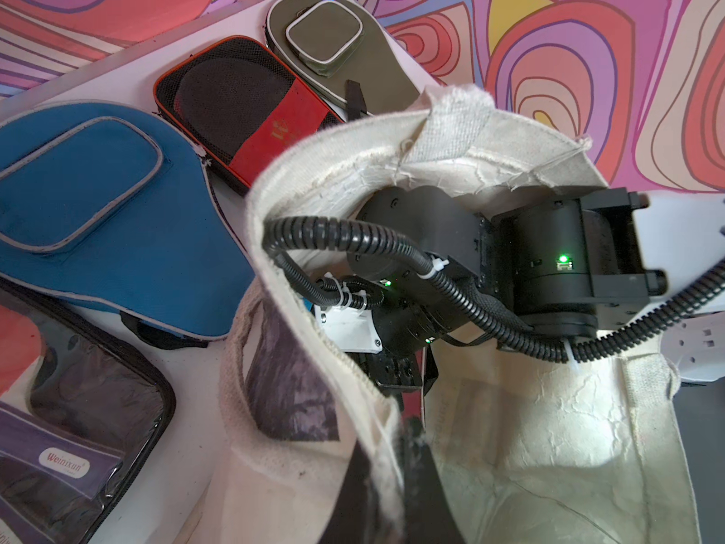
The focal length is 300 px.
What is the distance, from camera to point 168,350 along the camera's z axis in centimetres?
32.6

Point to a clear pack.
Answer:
(42, 424)

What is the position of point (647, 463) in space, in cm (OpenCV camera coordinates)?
(21.9, 13.8, 21.8)

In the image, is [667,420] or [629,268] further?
[667,420]

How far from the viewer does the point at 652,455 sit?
0.218 metres

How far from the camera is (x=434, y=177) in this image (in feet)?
0.544

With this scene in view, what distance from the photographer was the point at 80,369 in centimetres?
28.8

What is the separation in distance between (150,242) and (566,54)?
64.9 centimetres

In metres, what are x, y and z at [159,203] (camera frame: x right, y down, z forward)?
(-0.212, -0.068, 0.336)

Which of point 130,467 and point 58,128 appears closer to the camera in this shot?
point 130,467

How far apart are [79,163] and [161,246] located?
0.105 meters

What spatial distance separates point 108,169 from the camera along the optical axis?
0.325 metres

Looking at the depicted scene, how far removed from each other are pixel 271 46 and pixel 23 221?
36.8 cm

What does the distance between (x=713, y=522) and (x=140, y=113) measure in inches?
38.99

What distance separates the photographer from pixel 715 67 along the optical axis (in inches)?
14.81

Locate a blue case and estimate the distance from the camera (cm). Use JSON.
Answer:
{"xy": [89, 212], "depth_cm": 31.1}

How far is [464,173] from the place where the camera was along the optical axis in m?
0.169

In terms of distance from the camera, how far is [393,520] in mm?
62

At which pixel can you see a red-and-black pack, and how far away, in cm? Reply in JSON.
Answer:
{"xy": [249, 108], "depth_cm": 40.2}

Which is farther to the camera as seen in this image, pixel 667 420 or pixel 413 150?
pixel 667 420
